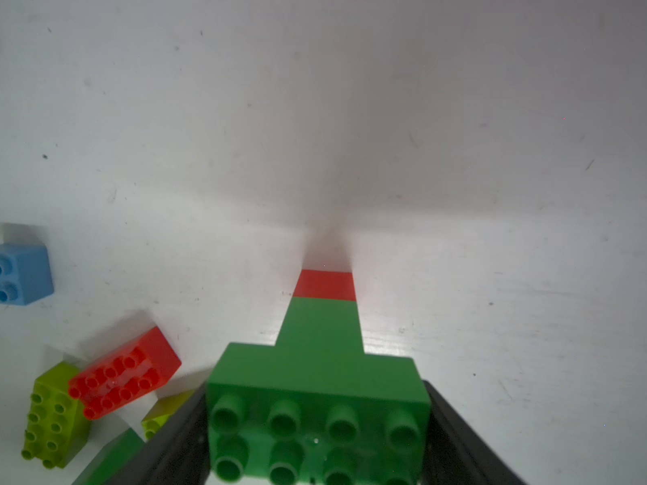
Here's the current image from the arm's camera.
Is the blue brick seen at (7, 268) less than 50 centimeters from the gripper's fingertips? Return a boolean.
True

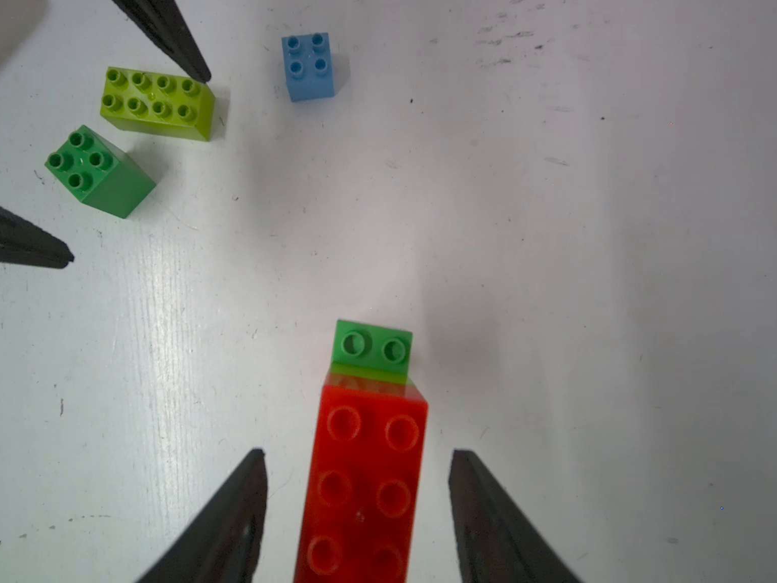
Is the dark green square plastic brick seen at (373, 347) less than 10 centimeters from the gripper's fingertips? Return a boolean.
True

